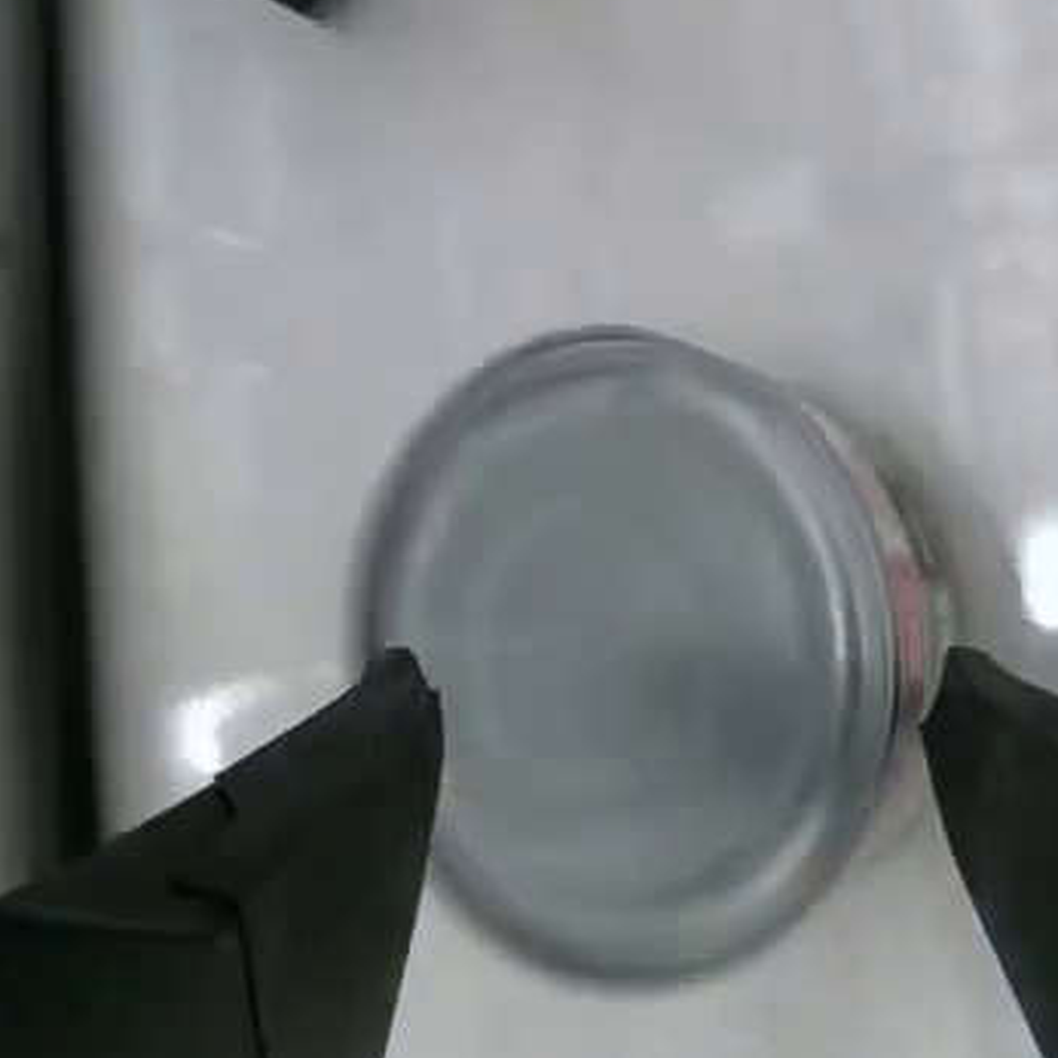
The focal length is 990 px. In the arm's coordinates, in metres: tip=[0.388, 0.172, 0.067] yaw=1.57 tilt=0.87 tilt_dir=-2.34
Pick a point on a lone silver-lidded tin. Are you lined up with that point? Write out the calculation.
Lone silver-lidded tin: at (643, 680)
Where the gripper would land if lowered straight down: (733, 710)
Gap right in the picture ≈ -0.011 m
Gap up in the picture ≈ 0.004 m
Picture right, in the arm's axes = (cos(yaw), sin(yaw)) = (cos(1.57), sin(1.57)) = (0.001, 1.000)
Picture up, in the arm's axes = (-sin(yaw), cos(yaw)) = (-1.000, 0.001)
Move = gap right × picture right + gap up × picture up = -0.011 × (0.001, 1.000) + 0.004 × (-1.000, 0.001) = (-0.004, -0.011) m
Goal = tip + move = (0.388, 0.172) + (-0.004, -0.011) = (0.384, 0.161) m
Distance to move = √((-0.004)² + (-0.011)²) = 0.012 m
Lined up (within 0.02 m)? 0.012 < 0.02, so yes
